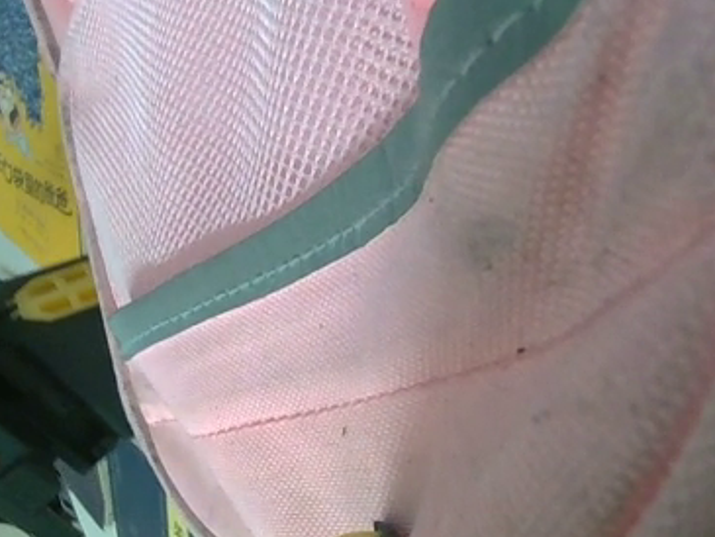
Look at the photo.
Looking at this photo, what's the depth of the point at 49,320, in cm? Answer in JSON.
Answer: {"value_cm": 26.5}
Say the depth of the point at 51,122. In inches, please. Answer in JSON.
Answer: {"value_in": 17.5}
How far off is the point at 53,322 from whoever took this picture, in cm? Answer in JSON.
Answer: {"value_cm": 26.4}
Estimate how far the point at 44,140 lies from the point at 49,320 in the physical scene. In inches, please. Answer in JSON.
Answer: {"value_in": 8.9}
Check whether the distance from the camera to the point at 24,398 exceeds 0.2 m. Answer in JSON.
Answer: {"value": true}
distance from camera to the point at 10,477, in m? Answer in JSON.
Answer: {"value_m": 0.246}
